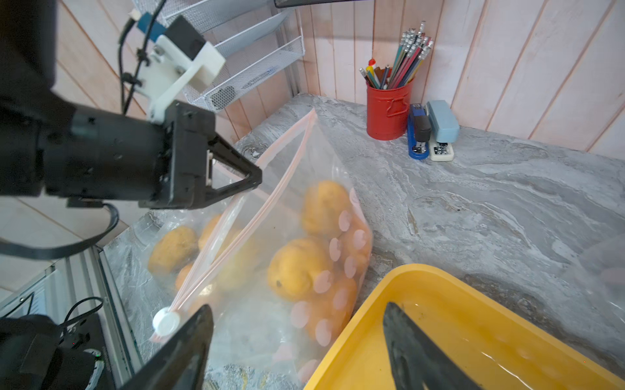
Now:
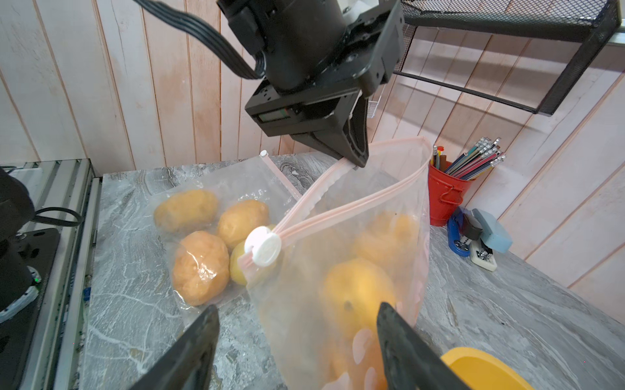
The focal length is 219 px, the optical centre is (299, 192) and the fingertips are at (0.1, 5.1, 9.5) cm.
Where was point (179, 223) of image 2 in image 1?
[170, 266]
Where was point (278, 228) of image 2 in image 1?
[174, 303]
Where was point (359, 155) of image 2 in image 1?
[248, 181]
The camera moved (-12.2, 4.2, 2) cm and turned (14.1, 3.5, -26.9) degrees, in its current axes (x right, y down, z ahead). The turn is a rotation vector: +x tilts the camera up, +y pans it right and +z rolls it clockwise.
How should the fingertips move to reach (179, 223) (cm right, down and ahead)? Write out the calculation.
In image 1: (170, 266)
Lens distortion: small
Corrected for the turn = (170, 266) rotated by (-14.1, -3.5, 26.9) degrees = (104, 253)
Shift in x = 104 - 179 = -75 px
Pixels from centre = 104 - 299 = -195 px
Depth = (focal length · move right - pixels from centre · move ahead) / shift = (219 · (-12.2) - (-195) · 2) / (-75) = (-2671.8 - (-390)) / (-75) = -2281.8 / (-75) = 30.4 cm
Right of the camera ≈ -16.7 cm
Down from the camera ≈ 4.1 cm
Offset = (right, down, depth) - fingertips = (-16.7, 4.1, 30.4) - (0.1, 5.1, 9.5) = (-16.8, -1.0, 20.9) cm
Between the fingers? no
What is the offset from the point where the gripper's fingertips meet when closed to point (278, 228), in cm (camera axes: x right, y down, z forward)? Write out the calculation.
In image 1: (174, 303)
Lens distortion: small
Corrected for the turn = (174, 303) rotated by (-14.1, -3.5, 26.9) degrees = (79, 296)
Shift in x = 79 - 278 = -199 px
Pixels from centre = 79 - 299 = -220 px
Depth = (focal length · move right - pixels from centre · move ahead) / shift = (219 · (-12.2) - (-220) · 2) / (-199) = (-2671.8 - (-440)) / (-199) = -2231.8 / (-199) = 11.2 cm
Right of the camera = (x - centre x) · depth / focal length = (278 - 299) · 11.2 / 219 = -1.1 cm
Down from the camera = (y - centre y) · depth / focal length = (228 - 192) · 11.2 / 219 = 1.8 cm
Offset = (right, down, depth) - fingertips = (-1.1, 1.8, 11.2) - (0.1, 5.1, 9.5) = (-1.2, -3.3, 1.7) cm
Between the fingers? no
